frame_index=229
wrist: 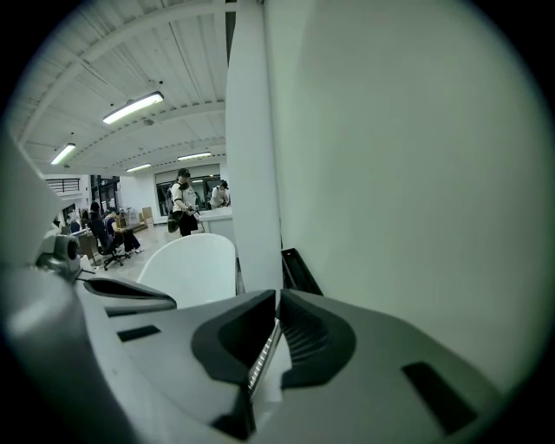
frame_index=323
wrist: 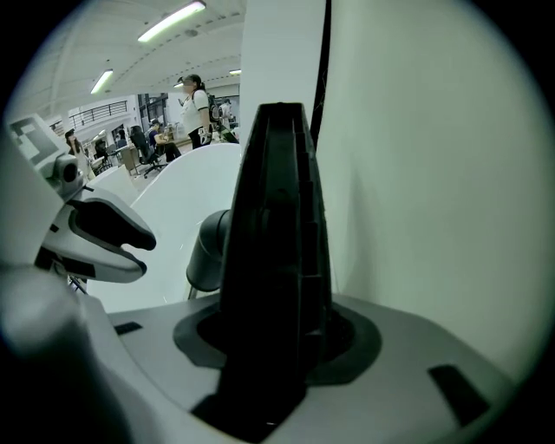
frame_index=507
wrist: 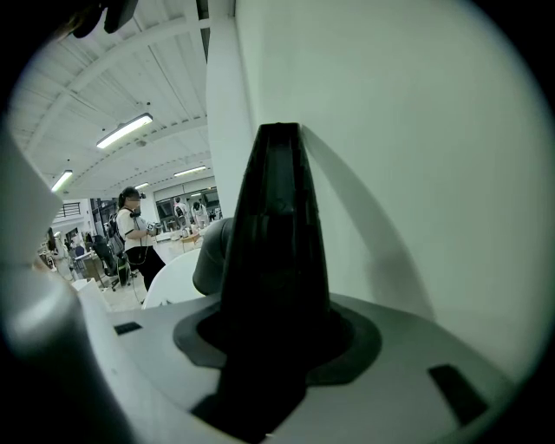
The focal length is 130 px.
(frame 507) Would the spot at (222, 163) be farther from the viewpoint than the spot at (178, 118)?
no
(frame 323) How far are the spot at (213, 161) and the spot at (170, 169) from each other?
0.333 m
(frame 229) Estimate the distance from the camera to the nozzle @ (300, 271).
0.321 m
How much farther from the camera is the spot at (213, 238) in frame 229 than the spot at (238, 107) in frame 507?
0.646 m
